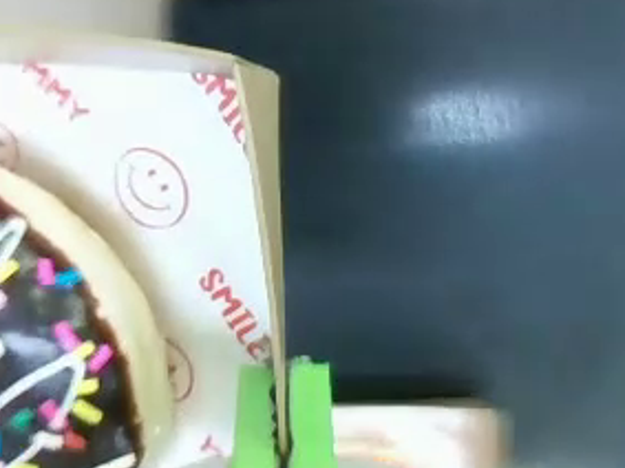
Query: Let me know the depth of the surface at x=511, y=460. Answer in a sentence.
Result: The surface at x=511, y=460 is at a depth of 0.43 m.
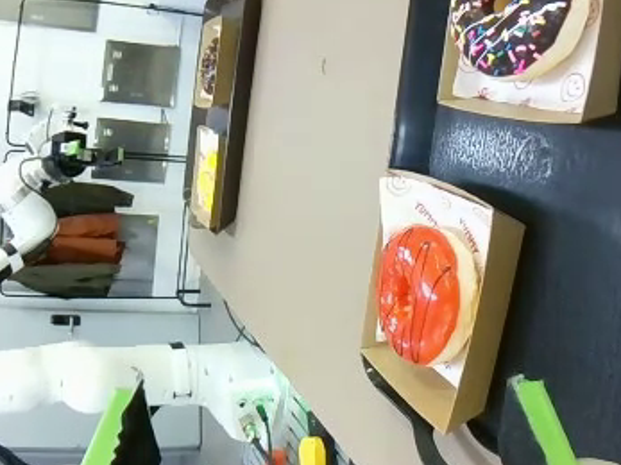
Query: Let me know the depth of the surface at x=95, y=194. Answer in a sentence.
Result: The surface at x=95, y=194 is at a depth of 4.13 m.
